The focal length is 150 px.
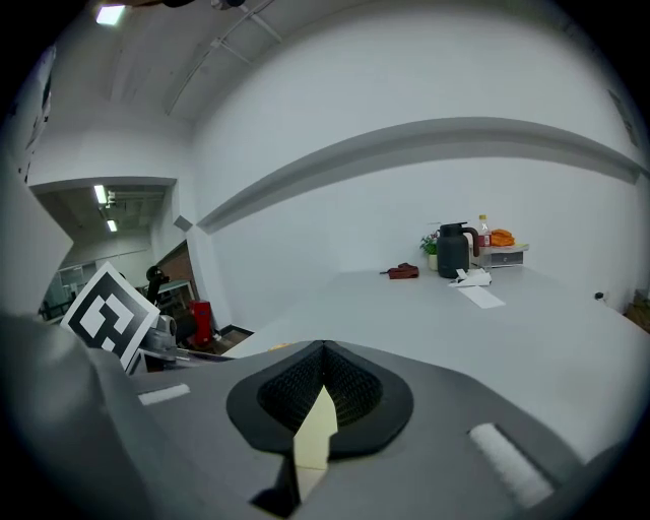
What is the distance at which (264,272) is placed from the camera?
125.4 cm

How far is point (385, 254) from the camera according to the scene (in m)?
0.817

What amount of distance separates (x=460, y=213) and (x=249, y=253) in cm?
153.5

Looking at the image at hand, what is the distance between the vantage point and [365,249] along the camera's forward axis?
2.820ft

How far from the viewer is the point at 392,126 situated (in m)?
0.538

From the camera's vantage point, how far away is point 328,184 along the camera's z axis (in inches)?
34.18

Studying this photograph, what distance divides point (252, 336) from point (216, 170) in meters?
1.500

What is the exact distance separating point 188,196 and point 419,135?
2.206 meters

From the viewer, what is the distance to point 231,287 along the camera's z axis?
1.556 m

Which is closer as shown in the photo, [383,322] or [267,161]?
[383,322]

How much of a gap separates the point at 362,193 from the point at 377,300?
1.962ft

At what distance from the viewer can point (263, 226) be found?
3.780 ft

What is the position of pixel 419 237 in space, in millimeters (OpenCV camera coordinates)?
(488, -124, 721)

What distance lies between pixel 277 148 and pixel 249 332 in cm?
182.4

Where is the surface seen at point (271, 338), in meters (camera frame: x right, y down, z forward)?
(-0.139, 0.200, 0.358)

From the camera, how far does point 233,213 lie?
129.6 centimetres

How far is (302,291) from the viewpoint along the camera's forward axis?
1122mm

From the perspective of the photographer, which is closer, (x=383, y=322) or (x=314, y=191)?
(x=383, y=322)

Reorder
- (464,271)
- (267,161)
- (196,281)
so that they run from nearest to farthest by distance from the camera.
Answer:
(464,271) < (267,161) < (196,281)

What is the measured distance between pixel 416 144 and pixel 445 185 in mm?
260

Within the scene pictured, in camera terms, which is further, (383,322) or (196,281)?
(196,281)

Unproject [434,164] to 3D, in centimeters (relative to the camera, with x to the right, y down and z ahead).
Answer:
(55.1, -49.5, 60.9)

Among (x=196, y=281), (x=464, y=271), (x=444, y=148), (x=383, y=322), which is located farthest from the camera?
(x=196, y=281)
